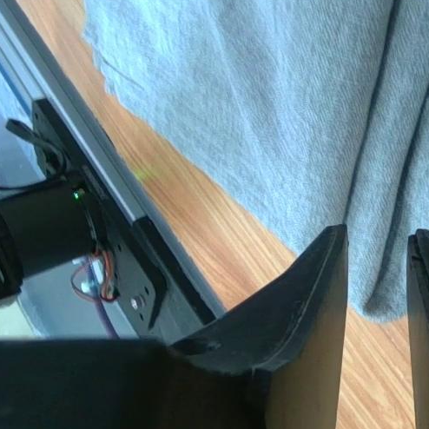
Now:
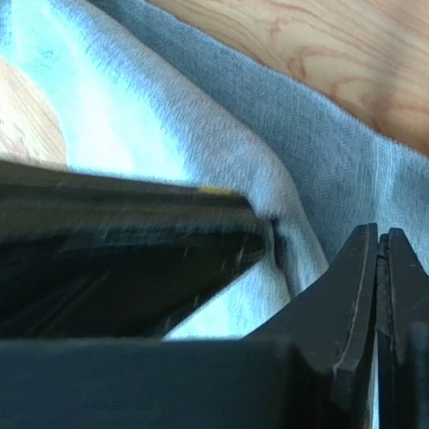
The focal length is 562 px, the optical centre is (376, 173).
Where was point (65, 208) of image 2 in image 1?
moved
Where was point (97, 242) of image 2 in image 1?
moved
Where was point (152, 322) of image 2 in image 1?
moved
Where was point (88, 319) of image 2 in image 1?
on the gripper
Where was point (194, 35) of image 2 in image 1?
out of view
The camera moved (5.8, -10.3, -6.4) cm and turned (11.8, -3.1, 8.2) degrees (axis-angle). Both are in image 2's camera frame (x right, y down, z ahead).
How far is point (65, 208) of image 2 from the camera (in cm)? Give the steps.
In image 1: it moved, so can't triangulate
Estimated depth ≈ 9.0 cm
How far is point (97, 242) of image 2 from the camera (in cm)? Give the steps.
In image 1: it moved, so can't triangulate
Estimated depth ≈ 9.1 cm
